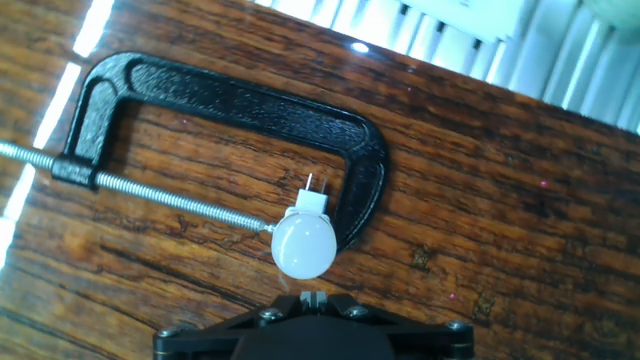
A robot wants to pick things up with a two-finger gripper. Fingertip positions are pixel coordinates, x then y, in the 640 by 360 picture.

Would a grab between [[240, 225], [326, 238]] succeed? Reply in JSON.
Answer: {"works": false, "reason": "finger_hits_object"}

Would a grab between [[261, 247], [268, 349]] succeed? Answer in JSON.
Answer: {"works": false, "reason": "slips"}

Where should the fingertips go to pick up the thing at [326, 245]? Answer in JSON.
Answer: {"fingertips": [[262, 237], [347, 243]]}

